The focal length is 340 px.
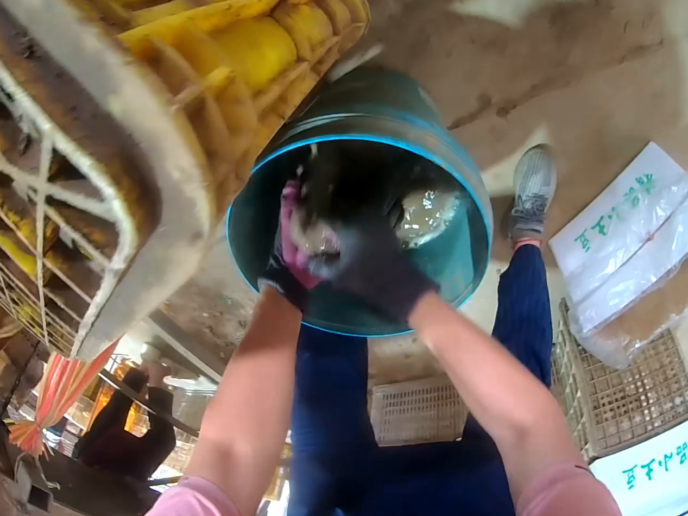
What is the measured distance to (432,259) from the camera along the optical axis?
50.6 centimetres

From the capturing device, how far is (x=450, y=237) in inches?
18.94

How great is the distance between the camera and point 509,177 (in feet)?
2.12

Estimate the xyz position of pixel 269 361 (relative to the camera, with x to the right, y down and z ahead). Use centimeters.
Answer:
(-7.8, 10.9, 33.4)

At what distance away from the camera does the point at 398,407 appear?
4.093 feet

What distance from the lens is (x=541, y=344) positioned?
51.4 cm

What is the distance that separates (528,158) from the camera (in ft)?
1.95

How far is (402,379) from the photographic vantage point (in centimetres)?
135.5

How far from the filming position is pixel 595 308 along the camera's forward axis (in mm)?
515

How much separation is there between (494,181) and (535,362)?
390 mm

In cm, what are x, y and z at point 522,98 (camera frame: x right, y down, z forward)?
(34.3, -29.8, 51.8)

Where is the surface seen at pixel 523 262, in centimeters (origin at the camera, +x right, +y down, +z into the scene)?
(36.6, 1.4, 61.3)

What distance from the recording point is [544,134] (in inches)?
21.69

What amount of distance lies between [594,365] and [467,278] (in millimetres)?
646
